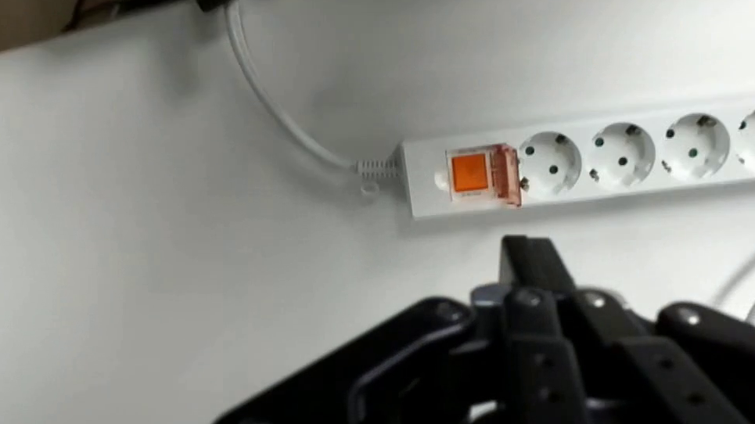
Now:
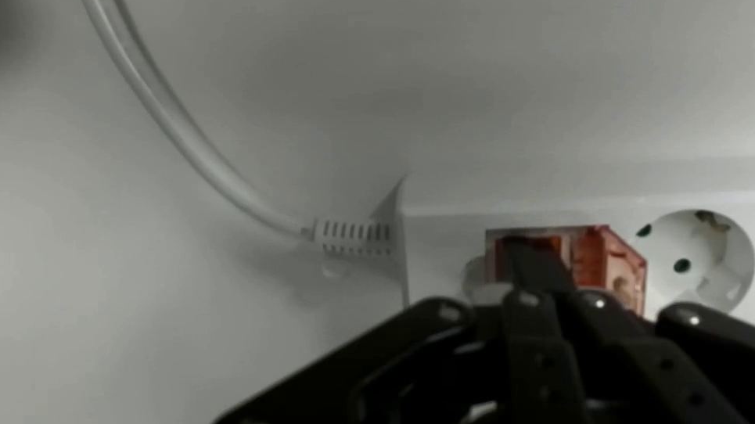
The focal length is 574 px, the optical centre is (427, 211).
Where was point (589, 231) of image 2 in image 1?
[498, 149]
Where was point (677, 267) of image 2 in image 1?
[551, 170]
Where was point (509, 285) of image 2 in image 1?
on the gripper
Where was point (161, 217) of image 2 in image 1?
[268, 169]
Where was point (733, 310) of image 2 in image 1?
[577, 187]
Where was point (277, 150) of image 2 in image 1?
[333, 126]
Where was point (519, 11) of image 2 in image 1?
[458, 43]
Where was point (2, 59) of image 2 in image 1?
[185, 86]
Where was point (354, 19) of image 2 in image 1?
[373, 52]
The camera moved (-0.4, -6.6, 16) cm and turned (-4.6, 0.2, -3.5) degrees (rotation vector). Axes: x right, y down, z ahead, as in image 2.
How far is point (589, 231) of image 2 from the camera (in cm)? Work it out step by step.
Same point in image 1: (498, 149)
Lens distortion: small
Without the rotation = (498, 149) rotated by (4.6, -0.2, 3.5) degrees = (502, 106)
Disparity in y = 106 - 231 = -125 px
Pixels from centre = 106 - 211 = -105 px
Depth = (focal length * move down - pixels from centre * move ahead) / disparity = (574 * (-6.6) - (-105) * 16) / (-125) = (-3788.4 - (-1680)) / (-125) = -2108.4 / (-125) = 16.9 cm
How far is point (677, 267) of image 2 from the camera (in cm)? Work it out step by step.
Same point in image 1: (551, 170)
Lens distortion: small
Without the rotation = (551, 170) rotated by (4.6, -0.2, 3.5) degrees = (554, 131)
Disparity in y = 131 - 267 = -136 px
Pixels from centre = 131 - 211 = -80 px
Depth = (focal length * move down - pixels from centre * move ahead) / disparity = (574 * (-6.6) - (-80) * 16) / (-136) = (-3788.4 - (-1280)) / (-136) = -2508.4 / (-136) = 18.4 cm
